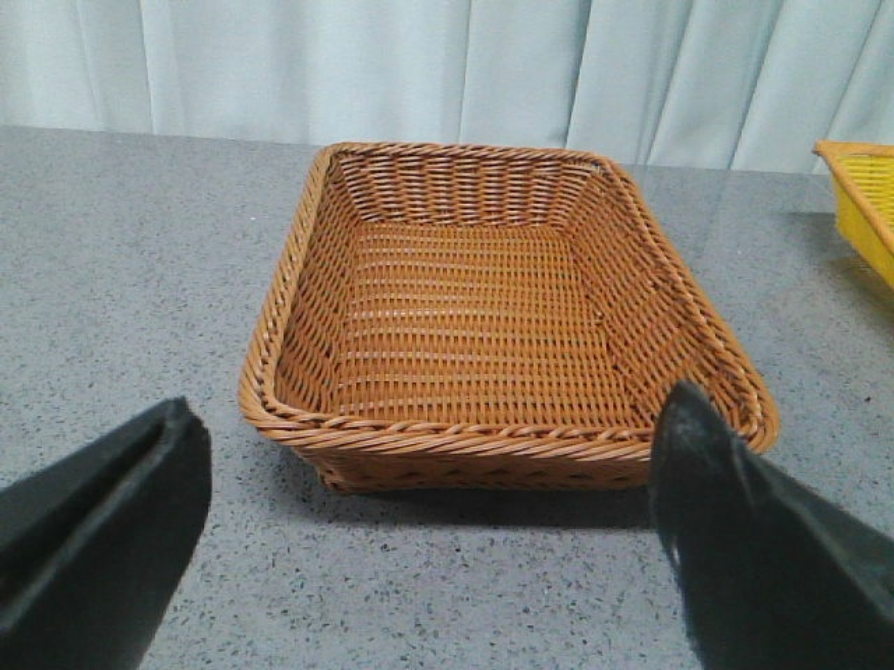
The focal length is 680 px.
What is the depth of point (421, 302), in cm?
46.6
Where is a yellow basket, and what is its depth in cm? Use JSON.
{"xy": [861, 168], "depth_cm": 60.1}
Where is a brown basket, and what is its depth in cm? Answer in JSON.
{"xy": [485, 317], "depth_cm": 45.5}
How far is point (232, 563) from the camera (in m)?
0.30
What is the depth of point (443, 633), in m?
0.28
